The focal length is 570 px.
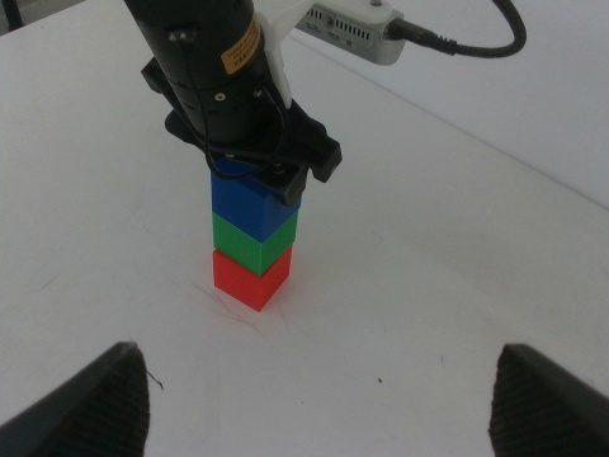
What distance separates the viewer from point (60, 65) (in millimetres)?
716

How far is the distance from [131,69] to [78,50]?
3.14 inches

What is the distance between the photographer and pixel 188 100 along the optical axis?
0.972 feet

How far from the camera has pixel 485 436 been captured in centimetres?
47.3

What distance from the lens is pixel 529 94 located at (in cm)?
63.7

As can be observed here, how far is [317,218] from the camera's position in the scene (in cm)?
60.2

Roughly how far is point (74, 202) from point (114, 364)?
0.523 meters

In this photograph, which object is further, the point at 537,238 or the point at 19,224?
the point at 537,238

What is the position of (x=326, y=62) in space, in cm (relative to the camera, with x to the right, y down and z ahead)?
(3.0, -22.6, 78.6)

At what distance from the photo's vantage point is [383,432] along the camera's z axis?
1.526 feet

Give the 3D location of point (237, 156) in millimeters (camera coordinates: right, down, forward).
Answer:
(-43, -46, 369)

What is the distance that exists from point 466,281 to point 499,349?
76mm

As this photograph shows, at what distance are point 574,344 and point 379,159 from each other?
28.1 centimetres

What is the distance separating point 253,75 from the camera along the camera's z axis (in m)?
0.285

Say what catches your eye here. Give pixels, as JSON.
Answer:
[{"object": "cable", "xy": [435, 41]}]

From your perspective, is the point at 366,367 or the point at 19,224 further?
the point at 19,224

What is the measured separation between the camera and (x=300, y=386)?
1.580 feet

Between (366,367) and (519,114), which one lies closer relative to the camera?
(366,367)
